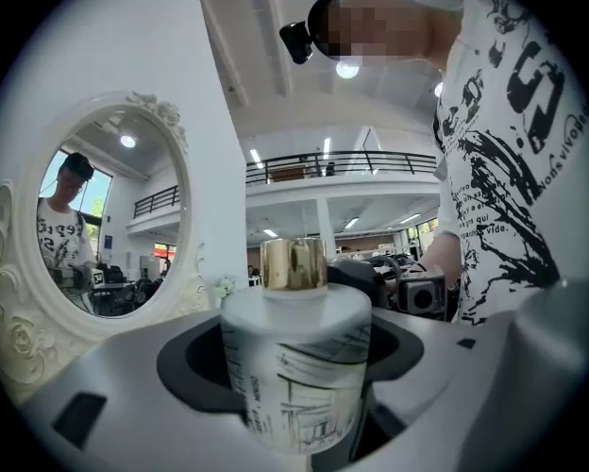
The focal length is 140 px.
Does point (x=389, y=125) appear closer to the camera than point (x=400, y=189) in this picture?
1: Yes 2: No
2
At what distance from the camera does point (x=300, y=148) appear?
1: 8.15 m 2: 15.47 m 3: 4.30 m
3
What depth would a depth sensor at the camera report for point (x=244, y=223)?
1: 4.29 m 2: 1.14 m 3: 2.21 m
2
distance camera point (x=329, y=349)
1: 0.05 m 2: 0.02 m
1
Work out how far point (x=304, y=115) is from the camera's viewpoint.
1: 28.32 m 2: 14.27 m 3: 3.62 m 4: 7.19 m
3
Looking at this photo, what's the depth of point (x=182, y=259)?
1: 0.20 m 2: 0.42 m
2
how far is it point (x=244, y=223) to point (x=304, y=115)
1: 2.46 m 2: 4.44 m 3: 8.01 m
2
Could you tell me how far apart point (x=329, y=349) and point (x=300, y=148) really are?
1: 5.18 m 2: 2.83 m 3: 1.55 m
1
